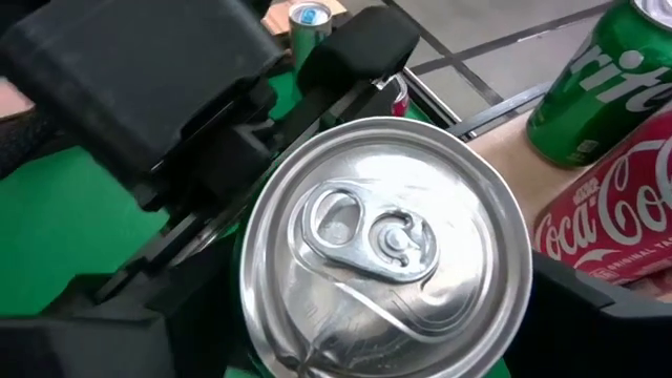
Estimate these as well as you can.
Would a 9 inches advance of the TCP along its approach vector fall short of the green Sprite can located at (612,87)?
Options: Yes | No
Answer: No
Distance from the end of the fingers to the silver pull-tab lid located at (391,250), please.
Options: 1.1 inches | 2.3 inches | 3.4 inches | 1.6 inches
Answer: 1.6 inches
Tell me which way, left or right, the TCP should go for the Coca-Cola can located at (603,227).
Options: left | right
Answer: right
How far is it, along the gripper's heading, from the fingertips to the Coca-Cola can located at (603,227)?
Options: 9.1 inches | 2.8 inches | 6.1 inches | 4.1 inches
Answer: 2.8 inches
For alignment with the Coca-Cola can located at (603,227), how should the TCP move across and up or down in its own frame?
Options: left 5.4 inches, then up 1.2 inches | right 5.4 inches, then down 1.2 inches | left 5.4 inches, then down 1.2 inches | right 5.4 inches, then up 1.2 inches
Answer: right 5.4 inches, then down 1.2 inches
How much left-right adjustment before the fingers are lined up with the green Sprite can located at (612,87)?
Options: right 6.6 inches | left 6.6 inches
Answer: right 6.6 inches
